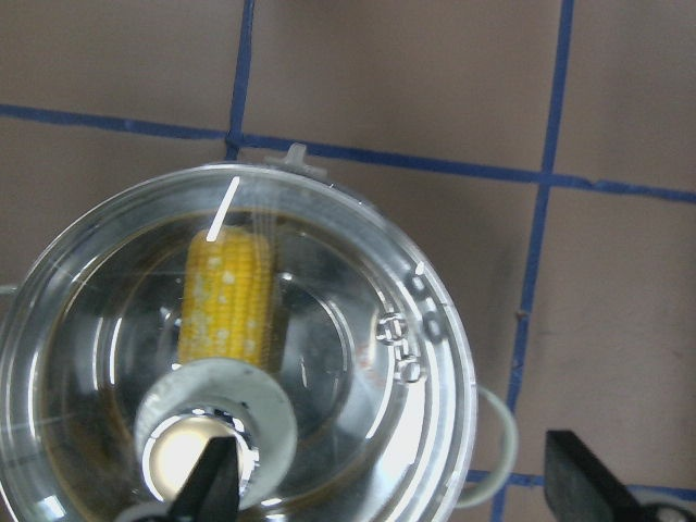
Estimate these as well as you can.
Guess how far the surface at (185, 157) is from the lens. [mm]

Its depth is about 381 millimetres.

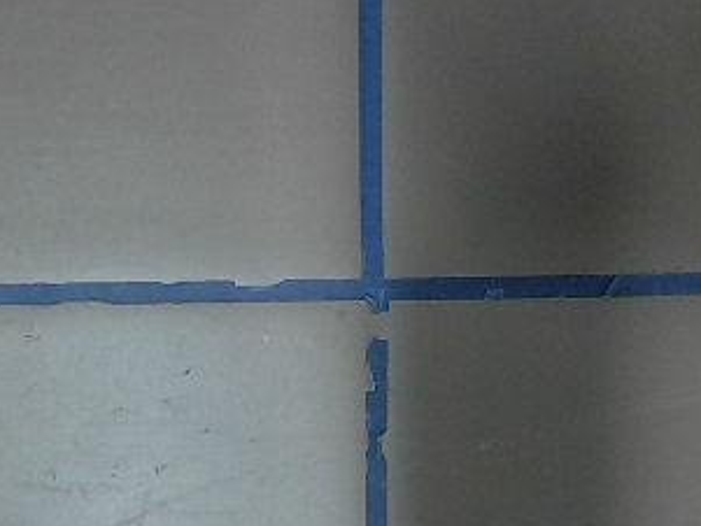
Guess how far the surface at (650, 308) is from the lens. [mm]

Its depth is about 484 millimetres.

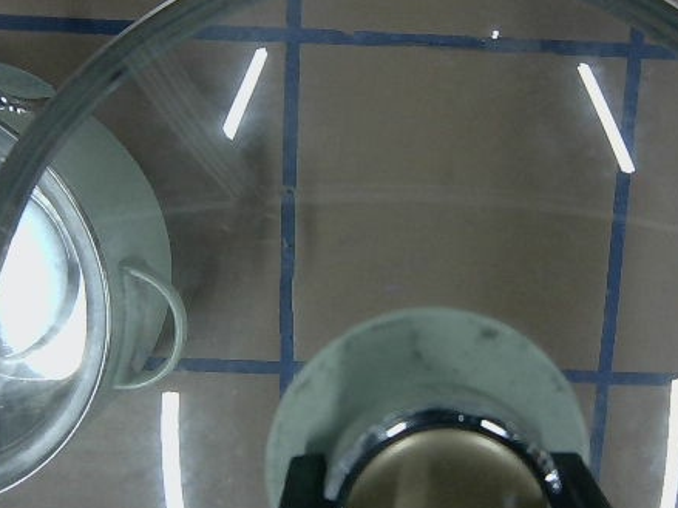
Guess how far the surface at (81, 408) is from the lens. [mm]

Its depth is about 410 millimetres.

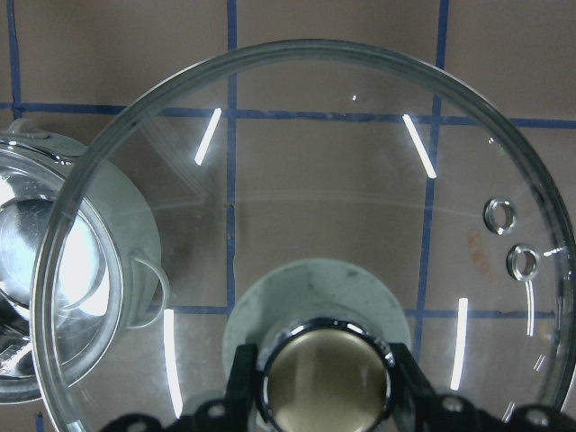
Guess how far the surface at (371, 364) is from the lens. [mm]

Its depth is about 124 millimetres.

